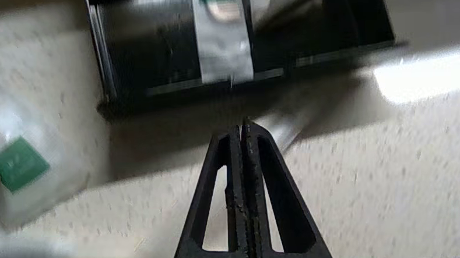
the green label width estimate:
1 inch.
